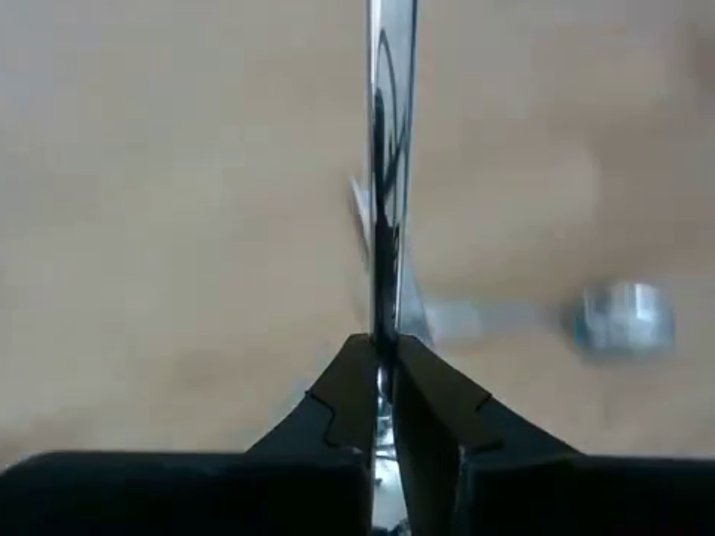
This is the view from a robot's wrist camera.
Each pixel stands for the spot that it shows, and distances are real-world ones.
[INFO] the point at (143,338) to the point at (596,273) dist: 0.26 m
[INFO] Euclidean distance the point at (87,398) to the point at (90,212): 0.08 m
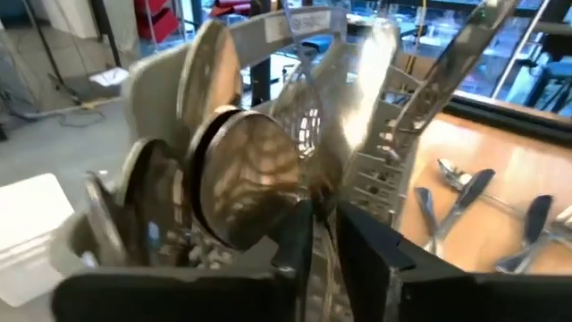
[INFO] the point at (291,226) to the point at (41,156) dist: 2.30 m
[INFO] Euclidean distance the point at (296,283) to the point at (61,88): 3.24 m
